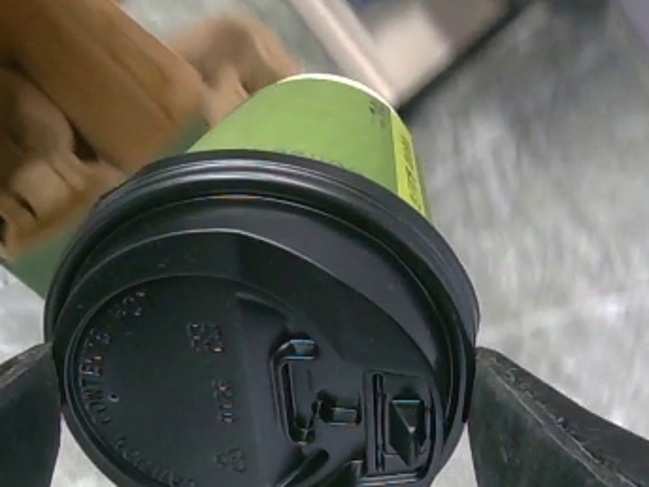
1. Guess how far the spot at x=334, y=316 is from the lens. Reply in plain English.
The z-distance from the camera to the spot at x=334, y=316 is 12.6 centimetres.
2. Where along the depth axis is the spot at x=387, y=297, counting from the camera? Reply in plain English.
The estimated depth of the spot at x=387, y=297 from the camera is 12.5 centimetres.
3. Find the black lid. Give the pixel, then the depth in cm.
x=263, y=350, 13.4 centimetres
